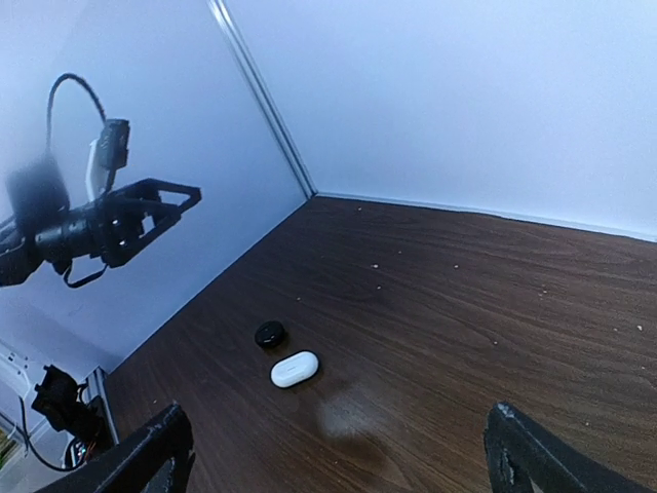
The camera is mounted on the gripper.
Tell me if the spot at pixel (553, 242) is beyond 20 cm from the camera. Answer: Yes.
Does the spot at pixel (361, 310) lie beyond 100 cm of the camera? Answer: No.
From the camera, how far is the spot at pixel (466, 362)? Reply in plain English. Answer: The z-distance from the camera to the spot at pixel (466, 362) is 36.7 cm.
